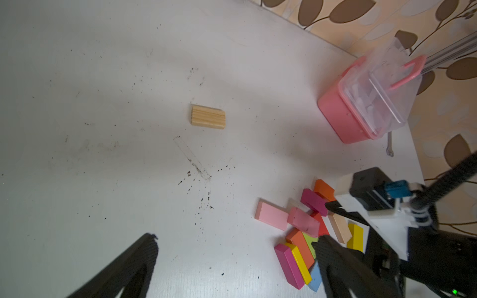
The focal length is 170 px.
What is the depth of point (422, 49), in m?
0.594
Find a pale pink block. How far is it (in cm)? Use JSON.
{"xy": [269, 214], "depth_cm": 29.3}
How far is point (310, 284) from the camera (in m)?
0.292
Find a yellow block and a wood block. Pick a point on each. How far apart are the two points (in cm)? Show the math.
Yellow block: pixel (298, 259), depth ≈ 28.0 cm
Wood block: pixel (207, 117), depth ≈ 29.2 cm
Difference in the image plane ≈ 27.4 cm
Depth difference = 29.2 − 28.0 = 1.2 cm
Straight-line distance = √(difference in the image plane² + depth difference²) = √(27.4² + 1.2²) = 27.4 cm
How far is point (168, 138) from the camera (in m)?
0.272
